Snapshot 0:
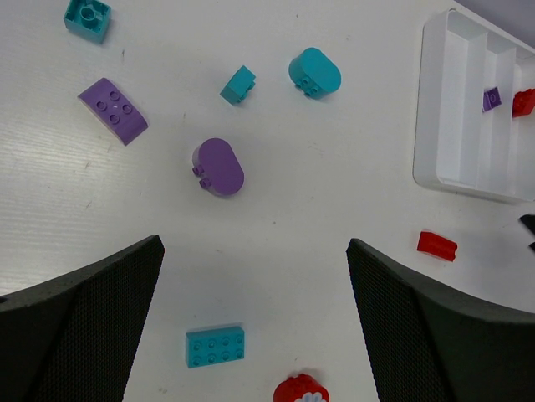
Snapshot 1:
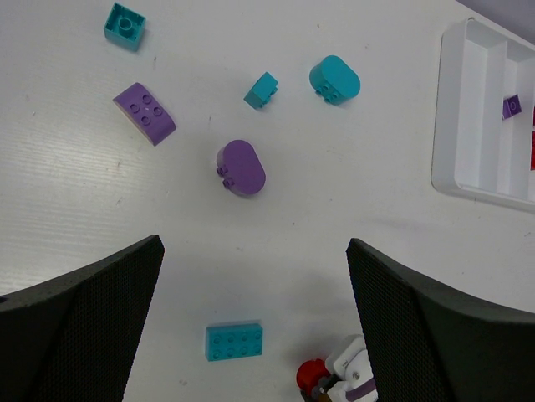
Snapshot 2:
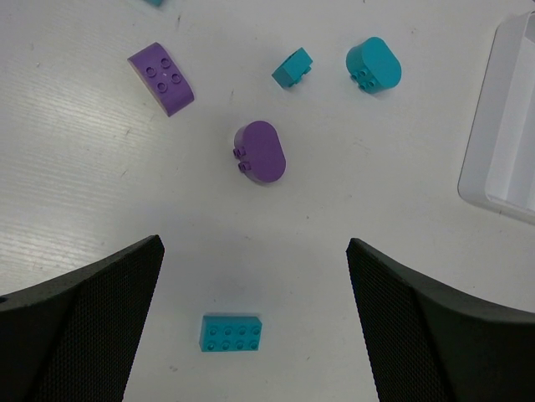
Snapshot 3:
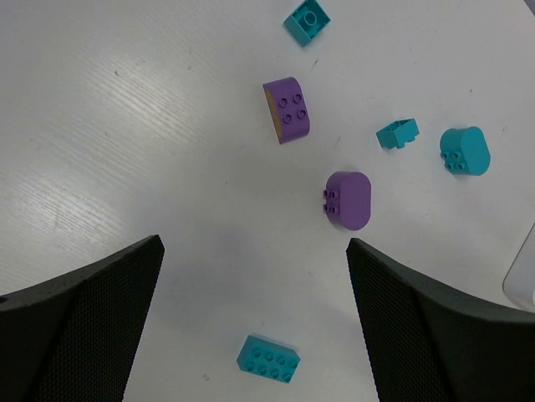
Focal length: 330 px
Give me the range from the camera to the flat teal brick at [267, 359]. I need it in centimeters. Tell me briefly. About 34.9 cm.
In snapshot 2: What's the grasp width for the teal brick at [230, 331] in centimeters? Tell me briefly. About 3.6 cm across.
